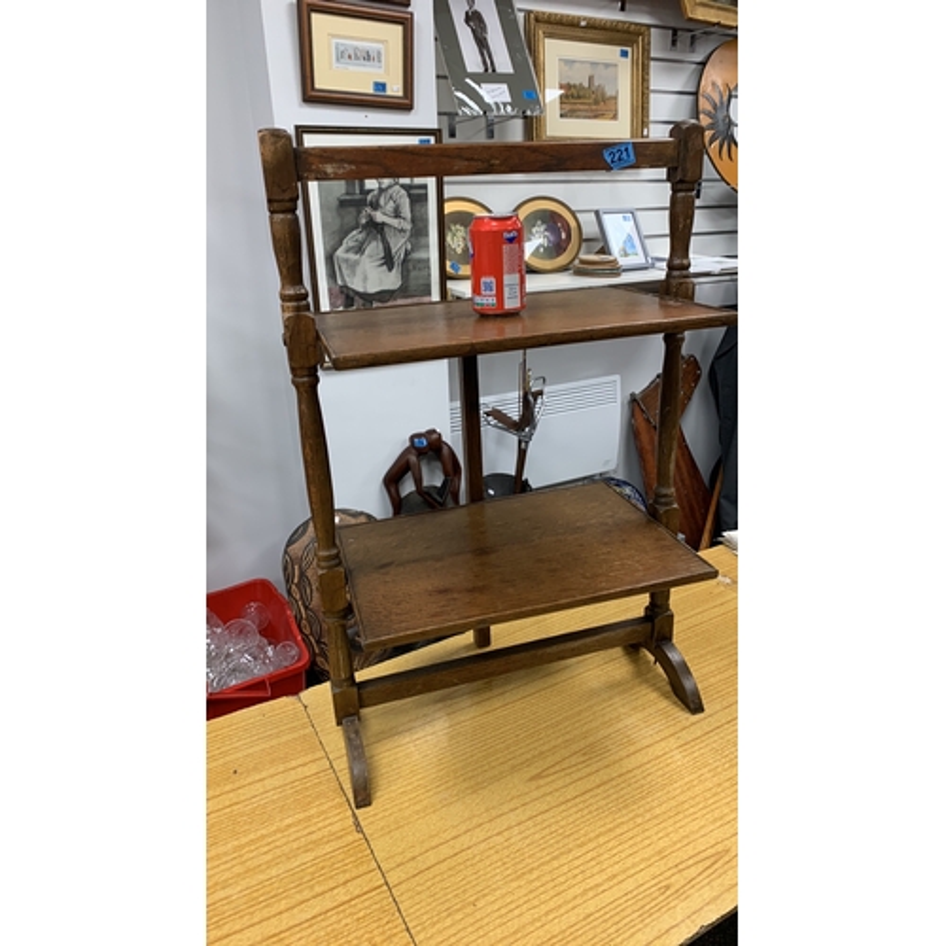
Do you know how wide the coca-cola can at (496, 263) is in m?
0.06 metres
I need the actual distance from the small framed photo at (373, 227) to the red plastic crate at (271, 632), not the on-screen one. (in m)
0.72 metres
From end to end, how long is the coca-cola can at (496, 263) in m?
0.10 metres
